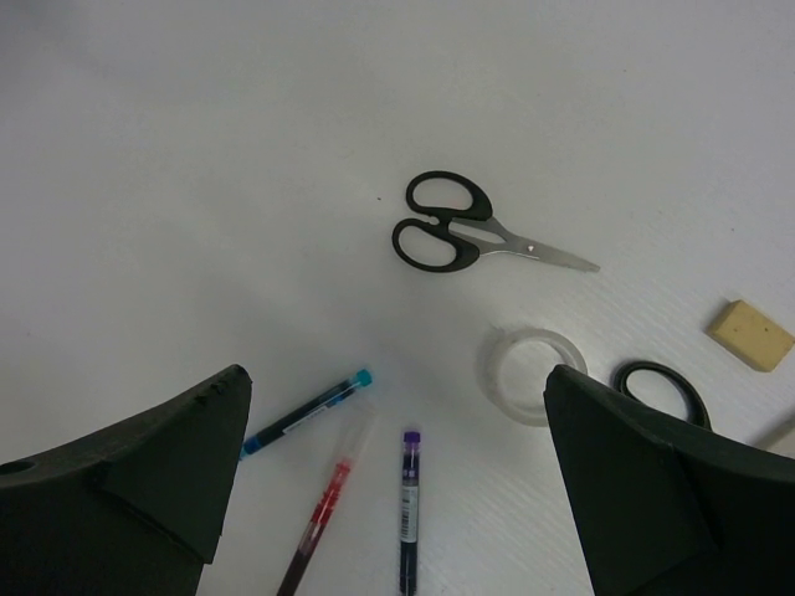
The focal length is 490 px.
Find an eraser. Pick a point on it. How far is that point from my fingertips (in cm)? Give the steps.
Where the fingertips would meet: at (397, 378), depth ~ 14.9 cm
Eraser: at (750, 333), depth ~ 24.2 cm
Forward = object depth - fingertip depth = 24.2 - 14.9 = 9.3 cm
Right of the fingertips ~ 17.6 cm
Down from the fingertips ~ -0.7 cm
Straight-line distance = sqrt(forward**2 + right**2 + down**2) = sqrt(9.3**2 + 17.6**2 + (-0.7)**2) = 19.9 cm
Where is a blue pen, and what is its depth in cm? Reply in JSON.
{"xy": [304, 414], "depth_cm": 27.8}
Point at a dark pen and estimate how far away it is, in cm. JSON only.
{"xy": [409, 509], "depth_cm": 26.3}
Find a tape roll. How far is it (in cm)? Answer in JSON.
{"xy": [532, 375], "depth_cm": 26.7}
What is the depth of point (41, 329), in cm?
32.0
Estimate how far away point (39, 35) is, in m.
0.35
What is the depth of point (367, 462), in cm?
27.6
